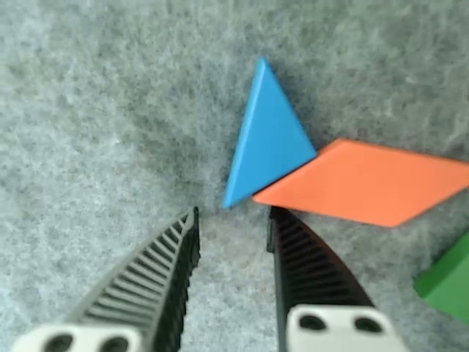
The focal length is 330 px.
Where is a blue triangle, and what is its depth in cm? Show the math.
Pixel: (270, 140)
Endpoints: (240, 132), (316, 151)
Size in pixels = √((316 − 240)² + (151 − 132)²) = 78 px
True size ≈ 2.4 cm
Distance = focal length × true size ÷ size in pixels = 330 × 2.4 ÷ 78 = 10.2 cm
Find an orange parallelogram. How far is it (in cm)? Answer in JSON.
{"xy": [366, 182], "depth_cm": 10.5}
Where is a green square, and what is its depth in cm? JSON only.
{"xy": [447, 279], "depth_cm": 12.2}
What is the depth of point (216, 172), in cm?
11.3
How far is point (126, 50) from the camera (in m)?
0.096
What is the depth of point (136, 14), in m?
0.093
